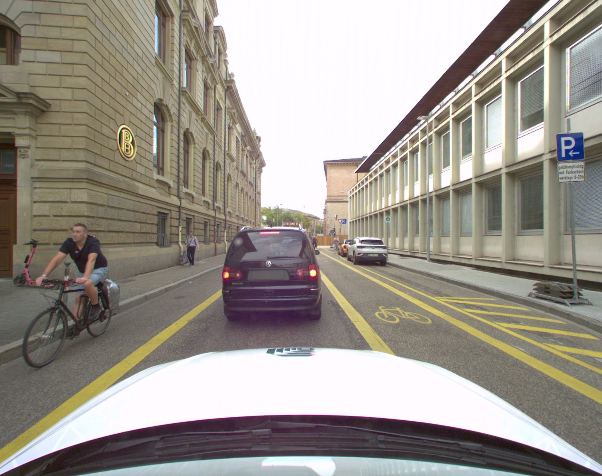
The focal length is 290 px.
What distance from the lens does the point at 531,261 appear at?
1111 cm

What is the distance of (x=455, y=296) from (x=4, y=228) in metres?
13.0

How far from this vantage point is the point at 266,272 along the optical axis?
15.8ft

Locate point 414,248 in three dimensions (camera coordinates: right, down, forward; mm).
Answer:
(8094, 729, 21615)

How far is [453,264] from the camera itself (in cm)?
1566

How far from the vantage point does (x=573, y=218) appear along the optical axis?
9684 millimetres

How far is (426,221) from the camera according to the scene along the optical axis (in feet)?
64.7

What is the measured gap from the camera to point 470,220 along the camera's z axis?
49.0 ft

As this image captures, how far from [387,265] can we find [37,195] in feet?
51.3

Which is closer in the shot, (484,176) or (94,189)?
(94,189)

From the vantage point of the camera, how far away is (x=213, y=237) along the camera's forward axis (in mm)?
21581

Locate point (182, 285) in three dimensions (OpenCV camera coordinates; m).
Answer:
(-4.13, 1.61, 9.88)

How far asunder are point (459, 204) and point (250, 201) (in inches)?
1243

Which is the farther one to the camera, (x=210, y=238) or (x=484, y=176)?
(x=210, y=238)

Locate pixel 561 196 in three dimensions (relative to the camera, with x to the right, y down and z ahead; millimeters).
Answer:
(8384, -1315, 9944)

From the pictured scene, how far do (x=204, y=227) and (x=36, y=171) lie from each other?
41.4 ft

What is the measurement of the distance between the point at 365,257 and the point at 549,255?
8.00 meters

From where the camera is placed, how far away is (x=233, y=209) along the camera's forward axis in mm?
29989

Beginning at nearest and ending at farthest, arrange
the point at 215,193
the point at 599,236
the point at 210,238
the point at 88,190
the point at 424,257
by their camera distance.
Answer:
the point at 88,190 → the point at 599,236 → the point at 424,257 → the point at 210,238 → the point at 215,193

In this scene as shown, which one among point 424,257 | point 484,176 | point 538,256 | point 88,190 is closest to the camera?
point 88,190

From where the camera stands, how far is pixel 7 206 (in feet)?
26.9

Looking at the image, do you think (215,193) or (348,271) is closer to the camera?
(348,271)

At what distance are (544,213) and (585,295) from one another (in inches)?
139
